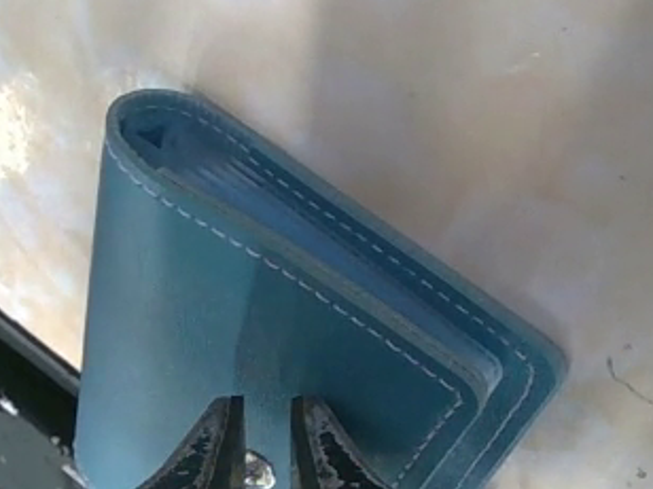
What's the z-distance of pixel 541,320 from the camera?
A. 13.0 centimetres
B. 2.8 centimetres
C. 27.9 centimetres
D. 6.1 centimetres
A. 13.0 centimetres
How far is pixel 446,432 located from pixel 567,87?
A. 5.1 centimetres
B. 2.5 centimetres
A. 5.1 centimetres
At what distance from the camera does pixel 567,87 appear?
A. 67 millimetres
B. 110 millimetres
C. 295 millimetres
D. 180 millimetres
B. 110 millimetres
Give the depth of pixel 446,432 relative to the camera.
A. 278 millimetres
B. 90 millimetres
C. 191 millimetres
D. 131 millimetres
D. 131 millimetres
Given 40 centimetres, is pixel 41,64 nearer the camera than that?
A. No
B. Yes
B. Yes
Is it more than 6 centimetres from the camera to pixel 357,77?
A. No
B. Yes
B. Yes
